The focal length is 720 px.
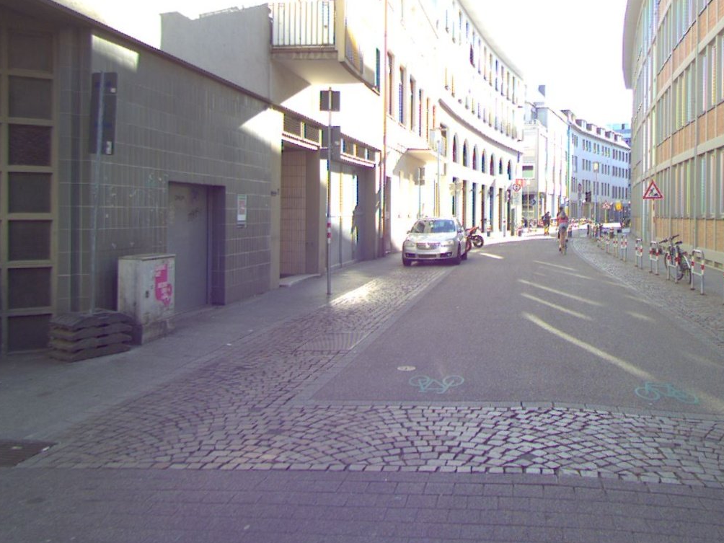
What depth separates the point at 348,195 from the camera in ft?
70.9

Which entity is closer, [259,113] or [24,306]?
[24,306]

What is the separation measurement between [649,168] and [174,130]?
32385 mm

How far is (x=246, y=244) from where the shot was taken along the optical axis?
42.3 feet

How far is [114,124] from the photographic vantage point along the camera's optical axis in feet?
28.6

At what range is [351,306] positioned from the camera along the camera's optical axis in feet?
39.8

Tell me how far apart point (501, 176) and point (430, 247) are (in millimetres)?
44713

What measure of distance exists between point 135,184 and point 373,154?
1497 centimetres

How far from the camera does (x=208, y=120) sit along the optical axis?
11.1 metres

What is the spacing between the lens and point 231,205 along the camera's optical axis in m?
12.2

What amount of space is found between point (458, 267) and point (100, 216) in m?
12.3

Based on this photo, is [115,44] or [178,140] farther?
[178,140]

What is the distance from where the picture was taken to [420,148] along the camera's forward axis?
29.1 meters

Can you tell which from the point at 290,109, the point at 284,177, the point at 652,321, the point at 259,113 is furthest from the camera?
the point at 284,177

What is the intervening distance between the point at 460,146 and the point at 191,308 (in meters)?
39.0

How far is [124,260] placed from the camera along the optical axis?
28.6 ft

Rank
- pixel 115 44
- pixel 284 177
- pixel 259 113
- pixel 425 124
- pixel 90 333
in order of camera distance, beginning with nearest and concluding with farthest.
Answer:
pixel 90 333, pixel 115 44, pixel 259 113, pixel 284 177, pixel 425 124

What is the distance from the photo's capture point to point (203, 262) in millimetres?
11896

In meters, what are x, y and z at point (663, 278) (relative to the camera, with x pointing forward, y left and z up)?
(16.45, -7.07, -0.16)

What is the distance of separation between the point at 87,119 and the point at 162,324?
254 centimetres

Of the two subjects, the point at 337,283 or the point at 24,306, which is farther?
the point at 337,283

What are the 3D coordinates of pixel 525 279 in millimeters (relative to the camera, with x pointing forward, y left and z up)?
(15500, -3581, -161)

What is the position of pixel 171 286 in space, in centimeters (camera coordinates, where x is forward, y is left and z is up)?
(929, 240, -17)
